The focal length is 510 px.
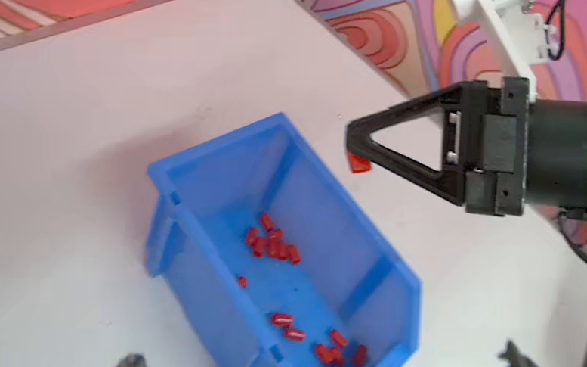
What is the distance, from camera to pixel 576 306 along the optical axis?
2.198ft

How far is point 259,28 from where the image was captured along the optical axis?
0.79 meters

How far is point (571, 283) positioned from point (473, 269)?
159 mm

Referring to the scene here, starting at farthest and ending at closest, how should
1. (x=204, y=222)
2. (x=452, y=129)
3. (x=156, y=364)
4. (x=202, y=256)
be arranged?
(x=204, y=222) > (x=156, y=364) > (x=202, y=256) > (x=452, y=129)

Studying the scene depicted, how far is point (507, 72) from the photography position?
299 mm

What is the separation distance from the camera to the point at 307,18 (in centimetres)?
84.8

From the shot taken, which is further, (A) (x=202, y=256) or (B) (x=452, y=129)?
(A) (x=202, y=256)

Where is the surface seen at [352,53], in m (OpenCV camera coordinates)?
(0.101, -0.209, 0.832)

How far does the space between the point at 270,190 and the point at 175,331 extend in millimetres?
160

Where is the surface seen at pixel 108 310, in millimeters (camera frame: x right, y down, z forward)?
(-158, 98, 471)

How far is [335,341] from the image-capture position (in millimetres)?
520

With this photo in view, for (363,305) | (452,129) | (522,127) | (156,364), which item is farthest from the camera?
(363,305)

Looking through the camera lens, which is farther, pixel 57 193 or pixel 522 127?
pixel 57 193

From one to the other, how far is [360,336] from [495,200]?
0.944ft

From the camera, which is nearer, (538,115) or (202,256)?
(538,115)

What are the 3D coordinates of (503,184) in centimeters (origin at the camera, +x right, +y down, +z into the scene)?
(11.1, -0.1, 26.4)

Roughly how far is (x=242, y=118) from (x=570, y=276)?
0.48 m

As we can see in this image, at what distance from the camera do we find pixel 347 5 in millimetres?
894

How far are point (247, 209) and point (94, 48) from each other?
0.28 metres

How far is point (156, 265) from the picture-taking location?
47.8cm

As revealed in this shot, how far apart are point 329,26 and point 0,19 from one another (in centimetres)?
49.0

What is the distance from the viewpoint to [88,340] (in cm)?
45.4

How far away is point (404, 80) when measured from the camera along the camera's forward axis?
2.914 ft
